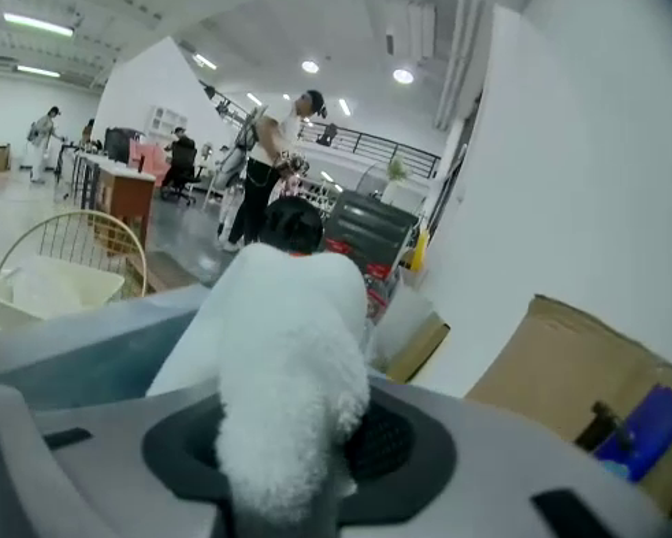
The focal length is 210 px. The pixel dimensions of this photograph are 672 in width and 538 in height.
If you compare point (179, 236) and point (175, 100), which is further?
point (175, 100)

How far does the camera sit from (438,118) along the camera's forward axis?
15.805ft

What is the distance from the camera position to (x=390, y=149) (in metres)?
5.722

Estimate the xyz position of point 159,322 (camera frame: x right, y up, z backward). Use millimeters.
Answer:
(-182, -57, -163)

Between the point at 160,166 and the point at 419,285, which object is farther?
the point at 160,166

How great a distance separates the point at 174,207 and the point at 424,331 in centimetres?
372.3

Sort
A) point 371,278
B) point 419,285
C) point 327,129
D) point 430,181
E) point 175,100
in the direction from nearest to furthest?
point 371,278
point 419,285
point 175,100
point 430,181
point 327,129

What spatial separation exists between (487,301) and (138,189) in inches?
93.91

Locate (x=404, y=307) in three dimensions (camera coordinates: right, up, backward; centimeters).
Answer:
(32.8, -18.0, -97.3)

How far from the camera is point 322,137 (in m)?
6.273

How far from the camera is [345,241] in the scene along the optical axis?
1.257 metres

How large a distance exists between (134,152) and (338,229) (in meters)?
3.467

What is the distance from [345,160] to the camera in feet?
20.022

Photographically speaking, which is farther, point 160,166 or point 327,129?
point 327,129

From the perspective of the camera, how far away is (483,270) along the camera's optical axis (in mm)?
686

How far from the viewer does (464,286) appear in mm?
792

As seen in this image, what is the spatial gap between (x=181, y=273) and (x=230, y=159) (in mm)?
1006

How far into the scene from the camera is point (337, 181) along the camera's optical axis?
6440 mm

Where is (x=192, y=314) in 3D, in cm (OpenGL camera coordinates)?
(-17.0, -5.5, -20.5)

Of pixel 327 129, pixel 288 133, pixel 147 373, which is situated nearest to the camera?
pixel 147 373

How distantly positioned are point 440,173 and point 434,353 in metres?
5.351

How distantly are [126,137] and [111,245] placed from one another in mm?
2518

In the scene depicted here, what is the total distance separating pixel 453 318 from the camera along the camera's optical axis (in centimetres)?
75.1
